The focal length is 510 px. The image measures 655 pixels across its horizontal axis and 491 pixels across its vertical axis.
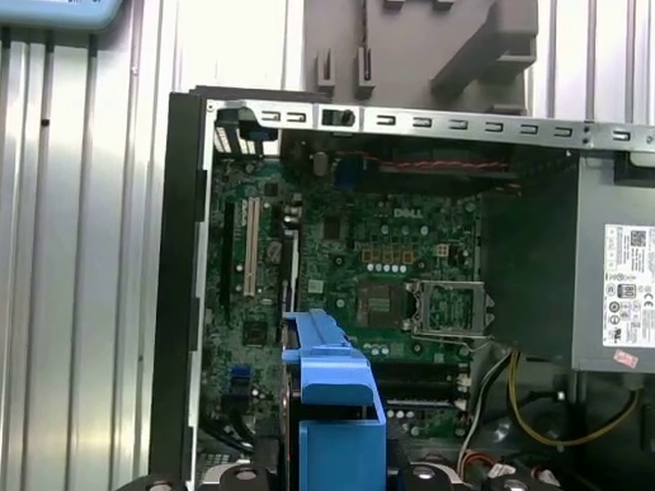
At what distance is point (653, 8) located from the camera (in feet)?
1.701

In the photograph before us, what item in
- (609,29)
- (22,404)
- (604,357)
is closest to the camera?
(604,357)

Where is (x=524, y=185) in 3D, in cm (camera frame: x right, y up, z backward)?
(15.2, 4.6, -40.1)

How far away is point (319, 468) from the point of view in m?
0.121

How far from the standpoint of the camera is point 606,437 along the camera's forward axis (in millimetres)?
431

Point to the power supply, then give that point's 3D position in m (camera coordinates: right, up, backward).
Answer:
(632,279), at (0.194, -0.022, -0.333)

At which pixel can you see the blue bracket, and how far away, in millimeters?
(334,433), 122 millimeters

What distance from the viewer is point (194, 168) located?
0.948 feet

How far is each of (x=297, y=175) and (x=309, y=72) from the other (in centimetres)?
10.0

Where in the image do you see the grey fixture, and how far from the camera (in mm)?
[448, 26], 483 mm

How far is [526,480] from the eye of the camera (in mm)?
115

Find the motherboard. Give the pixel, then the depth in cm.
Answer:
[361,267], 45.6 cm

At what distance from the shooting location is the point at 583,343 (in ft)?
1.076

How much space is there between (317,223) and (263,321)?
0.327ft

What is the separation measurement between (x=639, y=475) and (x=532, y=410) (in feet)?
0.346

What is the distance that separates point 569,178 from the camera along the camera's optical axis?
0.342 m

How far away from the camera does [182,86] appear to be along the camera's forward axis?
0.465 meters

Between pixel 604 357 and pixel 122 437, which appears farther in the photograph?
pixel 122 437

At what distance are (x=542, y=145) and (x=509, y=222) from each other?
0.382 feet

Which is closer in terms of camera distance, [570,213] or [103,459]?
[570,213]

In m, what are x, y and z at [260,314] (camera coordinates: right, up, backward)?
(-0.060, -0.061, -0.446)
